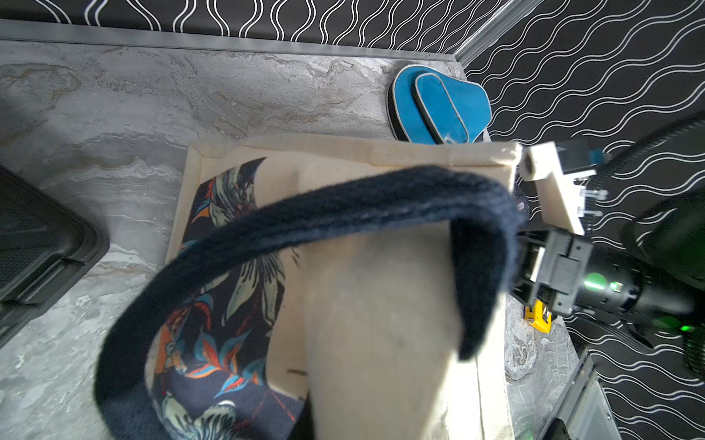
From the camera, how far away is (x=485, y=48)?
603 millimetres

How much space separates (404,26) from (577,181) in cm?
40.1

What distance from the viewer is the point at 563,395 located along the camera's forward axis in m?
0.501

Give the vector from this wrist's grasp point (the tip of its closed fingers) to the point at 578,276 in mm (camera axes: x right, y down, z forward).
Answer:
(207, 5, 124)

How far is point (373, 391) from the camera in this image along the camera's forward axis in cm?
5.8

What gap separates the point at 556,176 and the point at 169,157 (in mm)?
386

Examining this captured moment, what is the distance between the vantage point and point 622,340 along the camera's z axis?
521 millimetres

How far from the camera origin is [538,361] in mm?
488

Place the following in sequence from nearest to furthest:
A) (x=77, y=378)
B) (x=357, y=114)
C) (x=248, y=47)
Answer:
1. (x=77, y=378)
2. (x=248, y=47)
3. (x=357, y=114)

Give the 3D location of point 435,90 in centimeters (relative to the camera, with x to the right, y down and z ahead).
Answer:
(16.4, -21.0, 46.0)

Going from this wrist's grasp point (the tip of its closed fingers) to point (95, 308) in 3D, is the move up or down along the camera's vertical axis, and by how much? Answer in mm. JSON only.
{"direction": "down", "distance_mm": 30}

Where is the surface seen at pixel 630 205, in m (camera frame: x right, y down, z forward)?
(0.536, -0.009, 0.465)

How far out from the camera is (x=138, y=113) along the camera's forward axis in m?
0.261

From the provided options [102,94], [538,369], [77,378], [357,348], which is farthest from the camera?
[538,369]

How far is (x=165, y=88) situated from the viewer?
0.279 meters

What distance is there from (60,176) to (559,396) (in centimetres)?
82.9

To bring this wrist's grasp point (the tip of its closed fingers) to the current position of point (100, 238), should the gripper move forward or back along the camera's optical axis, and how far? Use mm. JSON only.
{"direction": "forward", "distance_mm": 103}

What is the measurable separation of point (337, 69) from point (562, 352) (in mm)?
716

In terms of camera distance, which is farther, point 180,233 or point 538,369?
point 538,369

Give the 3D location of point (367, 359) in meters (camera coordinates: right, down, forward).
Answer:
(0.005, 0.035, 0.061)

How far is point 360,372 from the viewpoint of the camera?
0.060 metres

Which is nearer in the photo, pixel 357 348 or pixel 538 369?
pixel 357 348

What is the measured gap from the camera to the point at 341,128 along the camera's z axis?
38.8cm

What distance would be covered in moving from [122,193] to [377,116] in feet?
1.186

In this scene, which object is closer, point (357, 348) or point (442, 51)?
point (357, 348)

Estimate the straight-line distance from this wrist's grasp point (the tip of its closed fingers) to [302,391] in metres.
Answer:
0.030

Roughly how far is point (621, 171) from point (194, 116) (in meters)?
0.720
